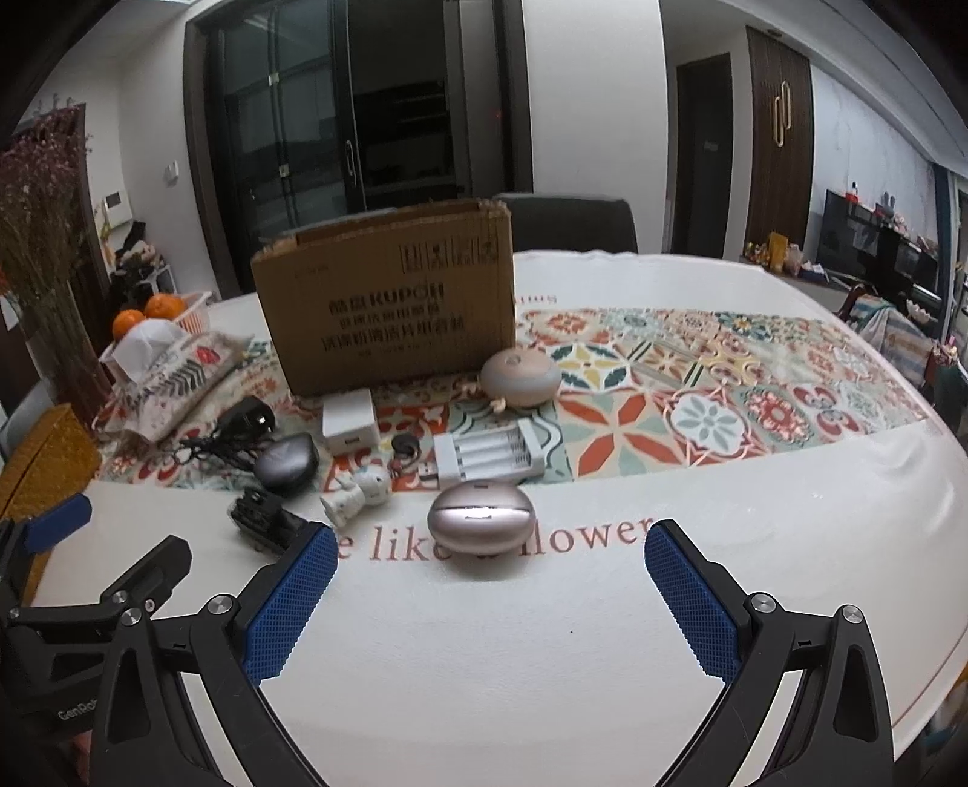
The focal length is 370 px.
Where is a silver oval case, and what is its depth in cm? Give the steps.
Location: (481, 524)
Edges: (426, 519), (536, 519)
Apparent span = 536 - 426 = 110 px
True span ≈ 6.2 cm
Depth = focal length × true span / apparent span = 370 × 6.2 / 110 = 20.9 cm
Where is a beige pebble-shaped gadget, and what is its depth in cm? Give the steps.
Location: (520, 375)
Edges: (484, 363), (558, 391)
Apparent span = √((558 - 484)² + (391 - 363)²) = 79 px
True span ≈ 6.8 cm
Depth = focal length × true span / apparent span = 370 × 6.8 / 79 = 31.8 cm
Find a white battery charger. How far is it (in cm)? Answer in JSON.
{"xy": [486, 453], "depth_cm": 26.8}
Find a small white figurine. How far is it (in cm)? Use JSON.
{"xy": [356, 493], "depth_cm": 22.5}
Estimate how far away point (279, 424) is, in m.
0.321
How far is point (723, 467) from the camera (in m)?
0.248
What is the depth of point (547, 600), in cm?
18.7
